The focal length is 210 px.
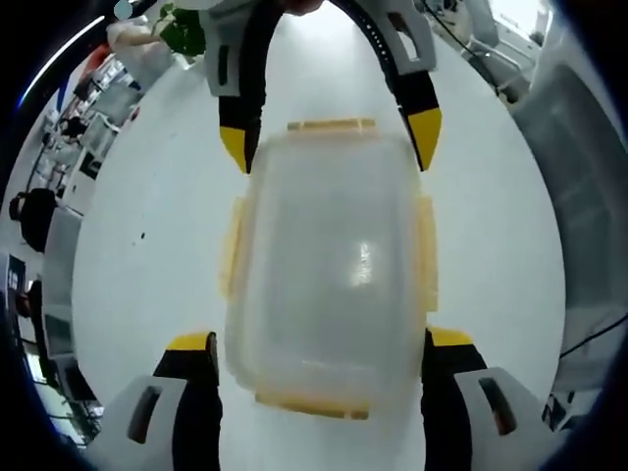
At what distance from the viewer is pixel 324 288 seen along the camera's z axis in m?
0.176

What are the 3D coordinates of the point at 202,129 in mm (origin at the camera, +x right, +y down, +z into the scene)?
(-193, -177, 272)

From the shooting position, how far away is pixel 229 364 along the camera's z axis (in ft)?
0.525

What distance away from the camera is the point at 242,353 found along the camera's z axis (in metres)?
0.158

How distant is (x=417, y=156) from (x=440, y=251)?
8.7cm

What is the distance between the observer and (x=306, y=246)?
0.181 metres

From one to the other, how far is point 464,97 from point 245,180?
338 millimetres

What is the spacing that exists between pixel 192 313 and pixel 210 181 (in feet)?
0.521

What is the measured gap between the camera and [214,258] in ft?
0.645

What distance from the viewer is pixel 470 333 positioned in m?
0.133

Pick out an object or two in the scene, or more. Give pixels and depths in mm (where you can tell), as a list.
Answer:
- white table [147, 255]: 220 mm
- clear plastic food container [329, 265]
- green plant [182, 29]

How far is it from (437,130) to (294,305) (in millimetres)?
171

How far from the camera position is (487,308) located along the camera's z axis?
135 millimetres

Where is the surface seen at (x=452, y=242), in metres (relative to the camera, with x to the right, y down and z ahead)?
(0.119, 0.006, 0.160)

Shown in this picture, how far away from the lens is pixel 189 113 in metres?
0.307

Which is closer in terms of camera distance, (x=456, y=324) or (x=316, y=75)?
(x=456, y=324)

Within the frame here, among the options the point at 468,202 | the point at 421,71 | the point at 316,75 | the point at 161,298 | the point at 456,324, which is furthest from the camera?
the point at 316,75

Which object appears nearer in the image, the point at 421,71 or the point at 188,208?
the point at 421,71
